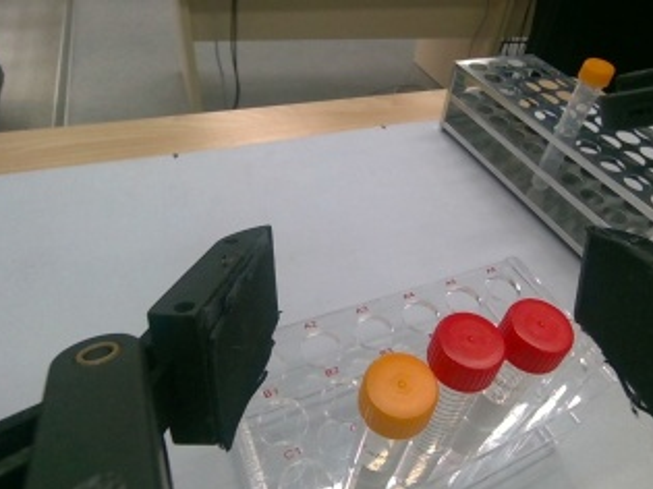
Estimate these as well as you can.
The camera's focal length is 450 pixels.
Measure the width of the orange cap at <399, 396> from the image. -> 20 mm
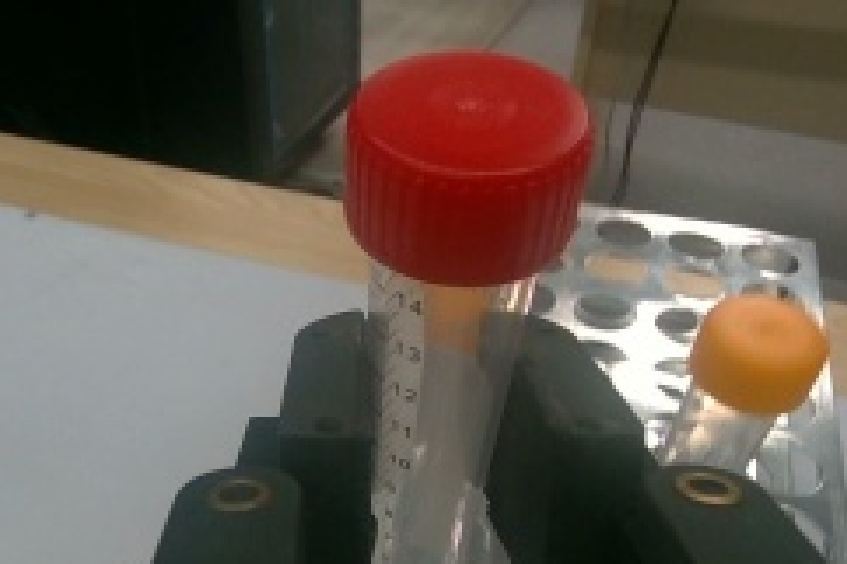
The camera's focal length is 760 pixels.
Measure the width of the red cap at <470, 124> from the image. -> 19 mm
